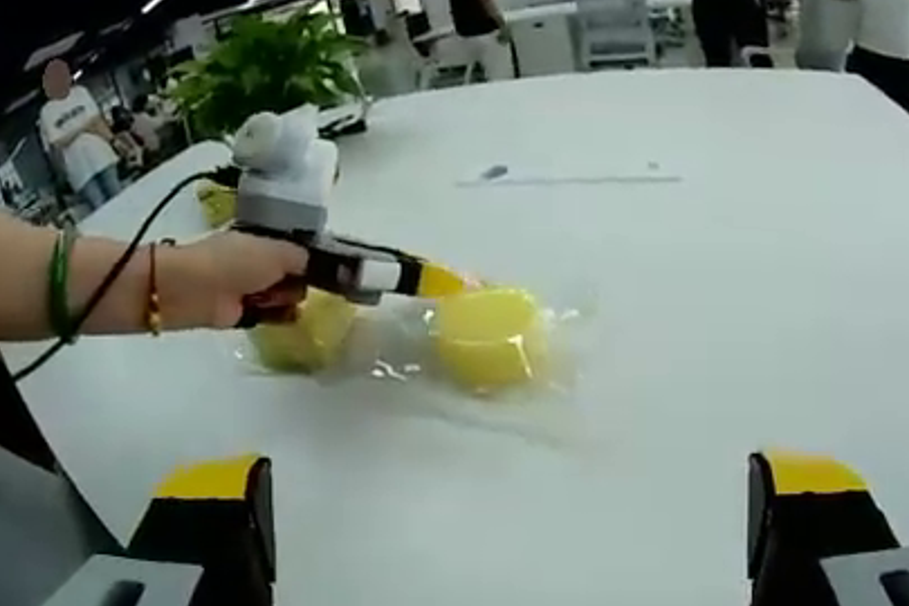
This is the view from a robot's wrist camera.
If the camera fired its flash, would the potted plant catch more of that light than the round yellow silicone sample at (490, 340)? No
Which way would a fan aimed from the potted plant at the round yellow silicone sample push the air, left or right as seen by the camera? Right
If the only one of the paler yellow block at (310, 342) and the potted plant left unmoved is the one nearest the lens, is the paler yellow block at (310, 342) left unmoved? Yes
Which way would a fan aimed from the round yellow silicone sample at the paler yellow block at (310, 342) push the air, right or left as seen by the camera? Left
Trimming one side off the image so that the potted plant stays in, which side goes, the left or right? Right
